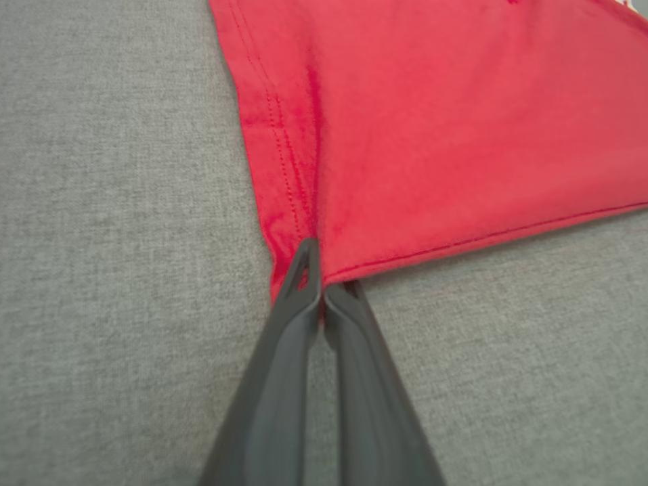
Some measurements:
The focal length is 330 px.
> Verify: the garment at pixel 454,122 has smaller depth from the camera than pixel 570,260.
no
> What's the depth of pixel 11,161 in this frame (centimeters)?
approx. 10.1 centimeters
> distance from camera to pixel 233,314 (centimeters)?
approx. 9.4 centimeters
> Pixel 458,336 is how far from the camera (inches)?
approx. 4.2 inches
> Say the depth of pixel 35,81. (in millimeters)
approx. 119 millimeters
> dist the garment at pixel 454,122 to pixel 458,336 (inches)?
approx. 3.8 inches
